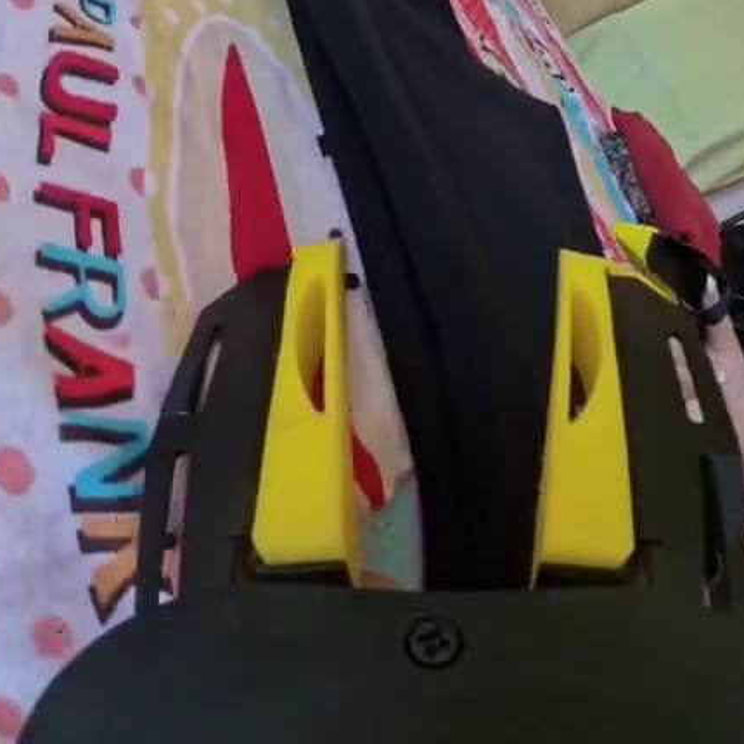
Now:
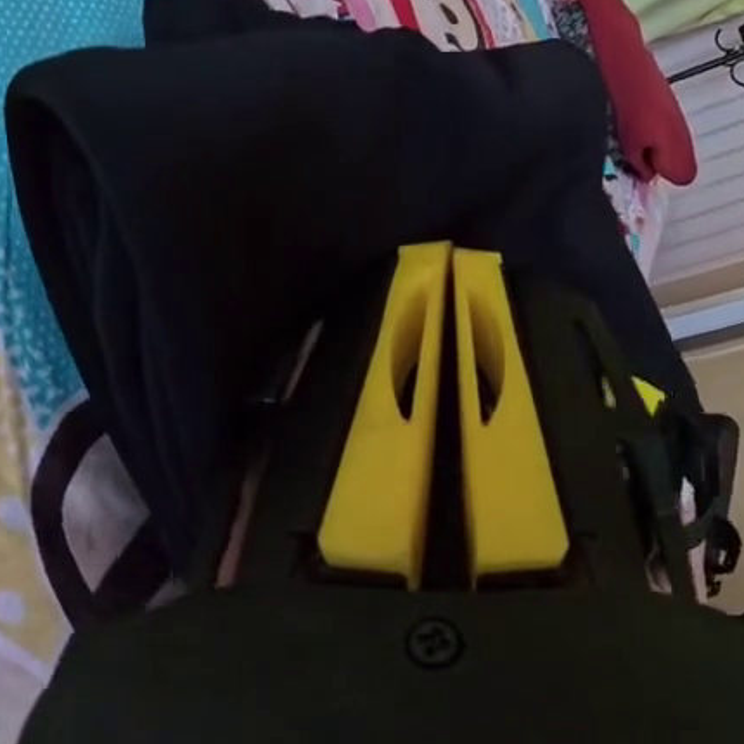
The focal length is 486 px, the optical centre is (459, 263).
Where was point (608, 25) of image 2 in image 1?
[643, 145]
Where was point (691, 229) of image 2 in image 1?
out of view
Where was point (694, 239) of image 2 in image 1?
out of view
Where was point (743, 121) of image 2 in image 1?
out of view
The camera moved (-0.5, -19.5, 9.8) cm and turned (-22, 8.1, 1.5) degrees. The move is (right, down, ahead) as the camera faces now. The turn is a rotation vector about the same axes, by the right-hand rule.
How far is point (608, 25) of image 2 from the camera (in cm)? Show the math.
Match in image 1: (643, 145)
Lens distortion: too large to triangulate
Depth ~ 70.4 cm
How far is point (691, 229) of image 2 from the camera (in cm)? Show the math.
Match in image 1: out of view, so can't triangulate
Depth ~ 214.3 cm
